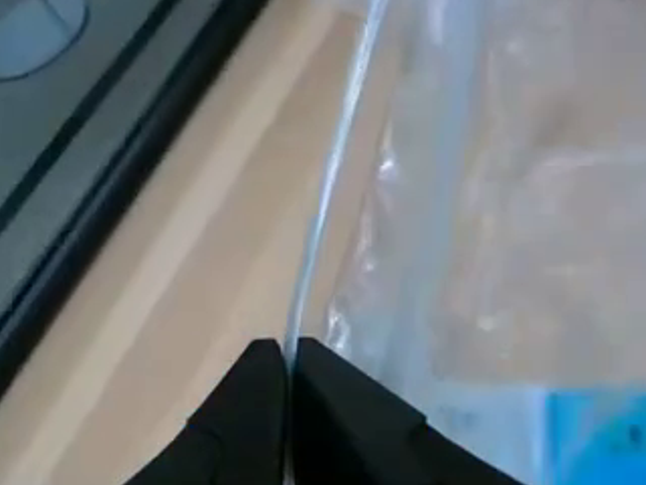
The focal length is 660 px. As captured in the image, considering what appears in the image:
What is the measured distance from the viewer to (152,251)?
34.8 cm

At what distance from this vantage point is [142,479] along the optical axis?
6.1cm

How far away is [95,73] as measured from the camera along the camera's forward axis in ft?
6.023

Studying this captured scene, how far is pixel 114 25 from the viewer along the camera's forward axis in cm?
195.2

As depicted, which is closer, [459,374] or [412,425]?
[412,425]

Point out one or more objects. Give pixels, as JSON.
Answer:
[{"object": "clear plastic bag", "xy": [507, 195]}]

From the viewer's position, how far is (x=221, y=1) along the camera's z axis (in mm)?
428

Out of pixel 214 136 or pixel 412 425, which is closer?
pixel 412 425

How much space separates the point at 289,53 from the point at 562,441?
0.910ft

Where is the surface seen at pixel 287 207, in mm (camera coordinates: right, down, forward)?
(-20, -18, 343)

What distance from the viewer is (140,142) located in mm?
370

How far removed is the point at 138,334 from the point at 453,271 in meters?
0.155

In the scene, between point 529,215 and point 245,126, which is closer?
point 529,215

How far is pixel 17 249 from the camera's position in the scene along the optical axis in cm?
152.3

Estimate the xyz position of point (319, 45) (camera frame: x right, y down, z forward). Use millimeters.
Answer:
(-3, -120, 406)

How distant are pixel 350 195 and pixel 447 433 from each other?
14.2cm

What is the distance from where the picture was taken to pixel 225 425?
73mm

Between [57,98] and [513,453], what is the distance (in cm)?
186.8
